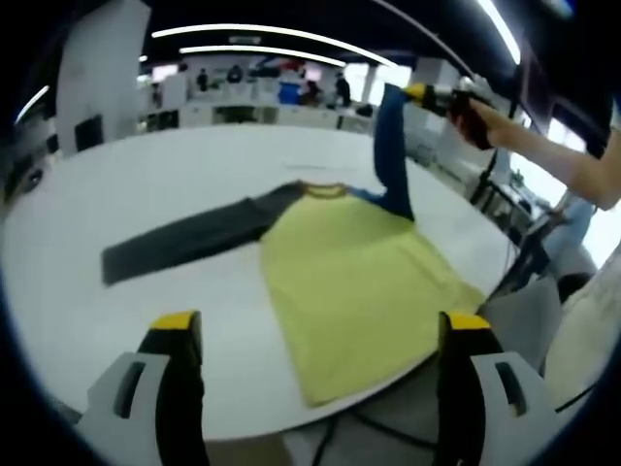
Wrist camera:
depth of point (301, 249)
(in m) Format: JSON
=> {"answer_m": 0.333}
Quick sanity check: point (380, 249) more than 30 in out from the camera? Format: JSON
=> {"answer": false}
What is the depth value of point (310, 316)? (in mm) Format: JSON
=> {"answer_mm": 241}
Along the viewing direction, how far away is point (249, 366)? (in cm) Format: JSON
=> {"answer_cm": 17.5}
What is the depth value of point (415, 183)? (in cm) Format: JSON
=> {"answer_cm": 73.2}
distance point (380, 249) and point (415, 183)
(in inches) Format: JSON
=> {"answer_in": 19.3}
